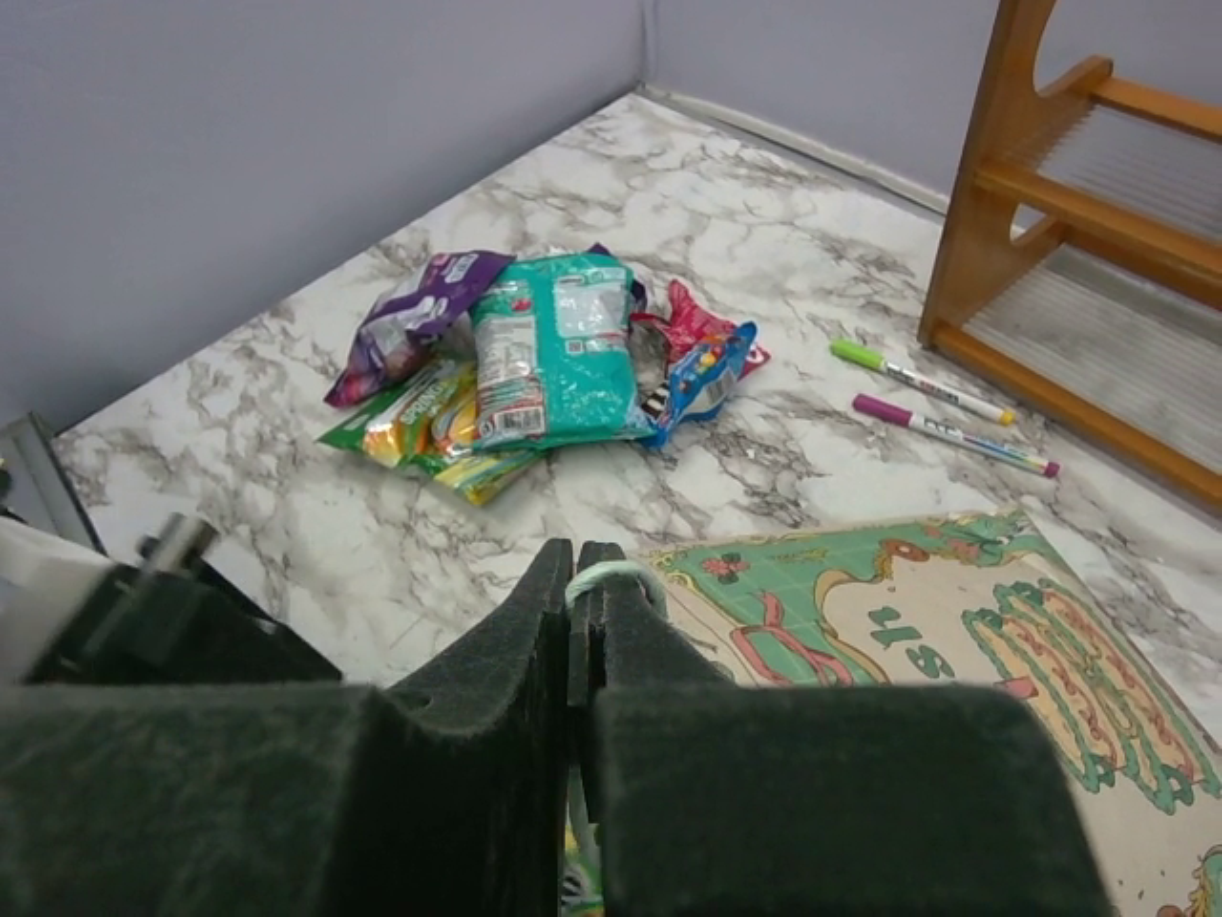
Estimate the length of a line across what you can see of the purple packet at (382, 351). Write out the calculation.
Real size ≈ 16.7 cm
Endpoints: (335, 406), (469, 252)
Apparent size = √((469 - 335)² + (406 - 252)²) = 204 px
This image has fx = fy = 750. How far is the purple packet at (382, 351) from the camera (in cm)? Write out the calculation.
Distance from the camera = focal length · real size / apparent size = 750 · 16.7 / 204 = 61.4 cm
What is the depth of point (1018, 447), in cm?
51.7
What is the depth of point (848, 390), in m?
0.567
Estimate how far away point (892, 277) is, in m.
0.634
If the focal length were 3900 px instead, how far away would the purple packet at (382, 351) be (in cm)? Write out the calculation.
Distance from the camera = focal length · real size / apparent size = 3900 · 16.7 / 204 = 319.3 cm
